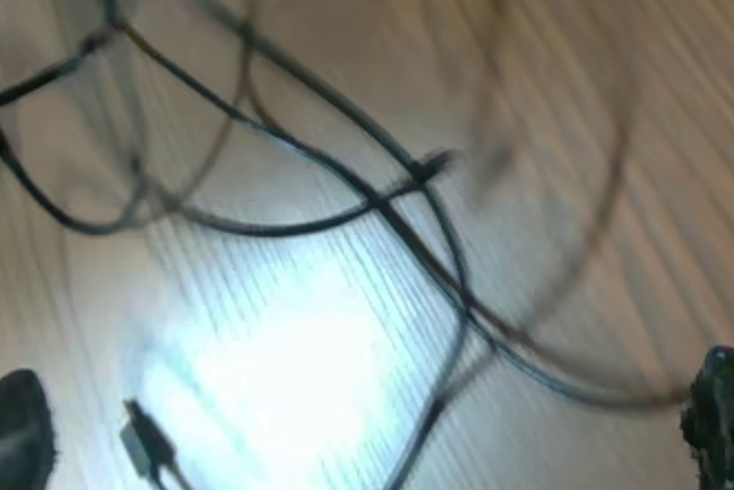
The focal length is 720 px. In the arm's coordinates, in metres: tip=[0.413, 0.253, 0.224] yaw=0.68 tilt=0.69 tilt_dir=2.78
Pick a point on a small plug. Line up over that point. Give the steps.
Small plug: at (143, 437)
Going straight down, the gripper lands at: (561, 330)
Error right in the picture: about -0.223 m
Error up in the picture: about -0.066 m
Picture right, in the arm's axes = (cos(yaw), sin(yaw)) = (cos(0.68), sin(0.68)) = (0.778, 0.629)
Picture up, in the arm's axes = (-sin(yaw), cos(yaw)) = (-0.629, 0.778)
Move = error right * picture right + error up * picture up = -0.223 * (0.778, 0.629) + (-0.066) * (-0.629, 0.778) = (-0.132, -0.192) m
Goal = tip + move = (0.413, 0.253) + (-0.132, -0.192) = (0.281, 0.061) m
Length of the move = sqrt((-0.132)^2 + (-0.192)^2) = 0.233 m
Lined up before the move (within 0.02 m)? 0.233 >= 0.02, so no
